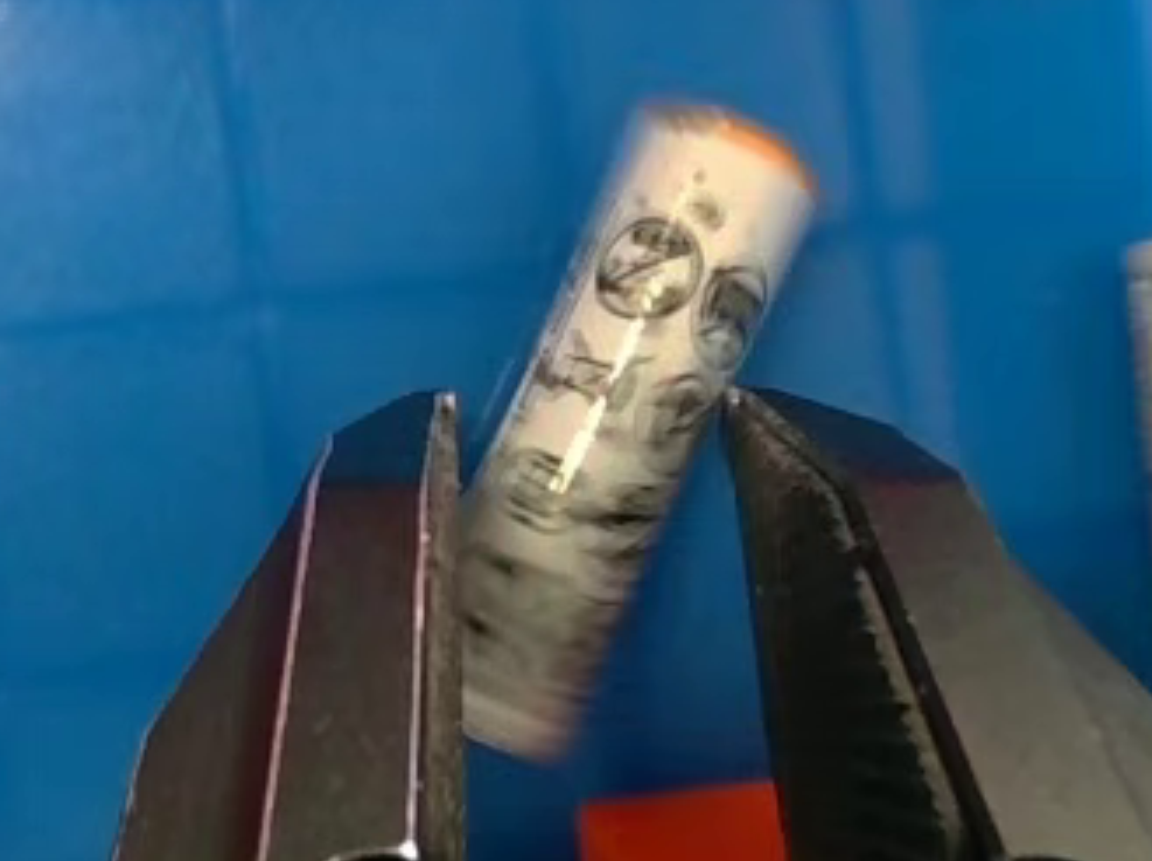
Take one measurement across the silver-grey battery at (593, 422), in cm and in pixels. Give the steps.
True size ≈ 1.4 cm
Edges: (520, 390), (686, 464)
Size in pixels = √((686 − 520)² + (464 − 390)²) = 182 px
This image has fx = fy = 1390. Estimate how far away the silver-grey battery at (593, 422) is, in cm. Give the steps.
Depth = focal length × true size ÷ size in pixels = 1390 × 1.4 ÷ 182 = 10.7 cm
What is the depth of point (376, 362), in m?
0.112
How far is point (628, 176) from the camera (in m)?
0.112
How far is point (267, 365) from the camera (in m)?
0.112
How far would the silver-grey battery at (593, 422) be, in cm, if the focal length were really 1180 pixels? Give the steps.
Depth = focal length × true size ÷ size in pixels = 1180 × 1.4 ÷ 182 = 9.1 cm
